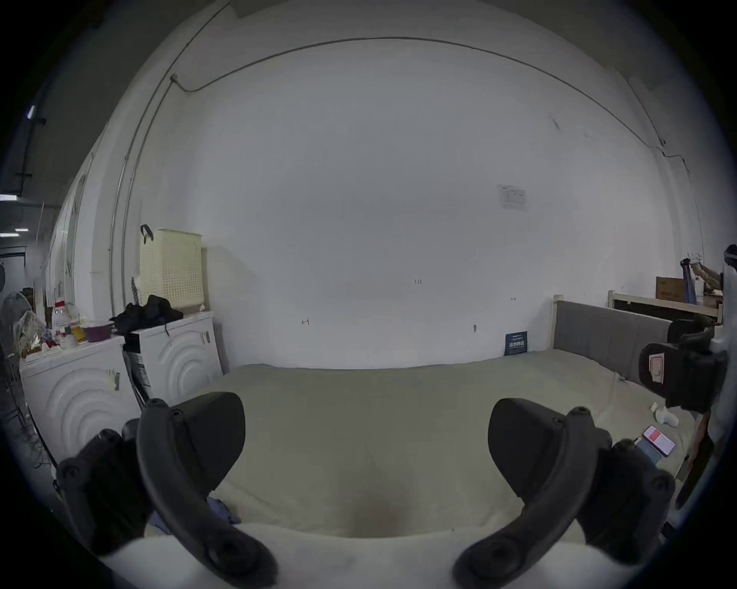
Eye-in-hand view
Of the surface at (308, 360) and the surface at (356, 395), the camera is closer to the surface at (356, 395).
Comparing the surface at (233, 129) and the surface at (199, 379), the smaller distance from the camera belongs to the surface at (199, 379).
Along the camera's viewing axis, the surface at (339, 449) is 0.534 metres out.
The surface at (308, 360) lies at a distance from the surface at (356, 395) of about 0.491 metres.
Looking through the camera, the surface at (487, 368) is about 1.024 metres away.
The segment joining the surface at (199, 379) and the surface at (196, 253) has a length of 0.781 metres.
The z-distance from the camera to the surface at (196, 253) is 1.099 metres.
